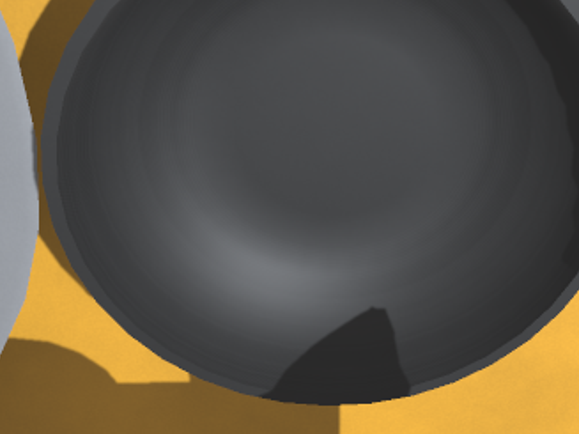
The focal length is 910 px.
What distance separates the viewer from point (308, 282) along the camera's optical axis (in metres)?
0.230

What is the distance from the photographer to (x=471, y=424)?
10.54 inches

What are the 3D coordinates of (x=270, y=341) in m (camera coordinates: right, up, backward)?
(-0.005, -0.031, -0.226)

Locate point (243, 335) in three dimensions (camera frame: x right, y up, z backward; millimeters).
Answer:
(-11, -29, -224)

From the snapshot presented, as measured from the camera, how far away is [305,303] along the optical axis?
0.230 meters

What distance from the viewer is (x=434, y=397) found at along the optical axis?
0.262m

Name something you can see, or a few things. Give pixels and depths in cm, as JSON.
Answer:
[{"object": "bowl", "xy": [335, 146], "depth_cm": 21.4}]

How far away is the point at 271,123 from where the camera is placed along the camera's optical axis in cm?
21.1

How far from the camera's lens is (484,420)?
26.7cm

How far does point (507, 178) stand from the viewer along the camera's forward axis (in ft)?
0.698

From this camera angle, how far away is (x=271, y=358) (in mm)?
224
